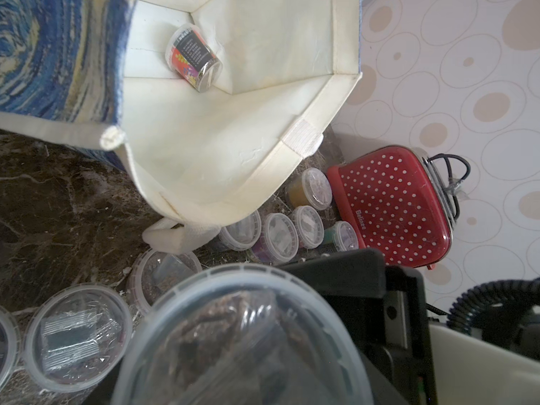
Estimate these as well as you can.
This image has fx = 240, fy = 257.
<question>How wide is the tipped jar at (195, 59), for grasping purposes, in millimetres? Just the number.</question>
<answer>63</answer>
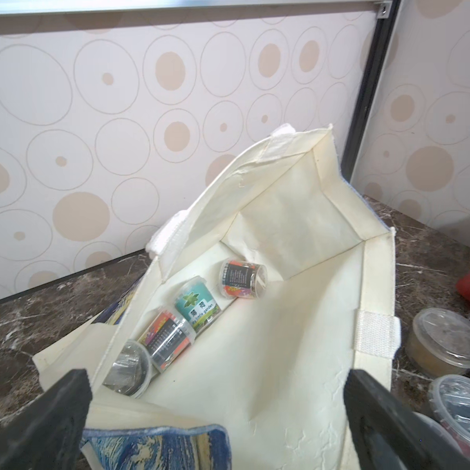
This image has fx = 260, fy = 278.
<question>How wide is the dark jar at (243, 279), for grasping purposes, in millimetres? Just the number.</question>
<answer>77</answer>
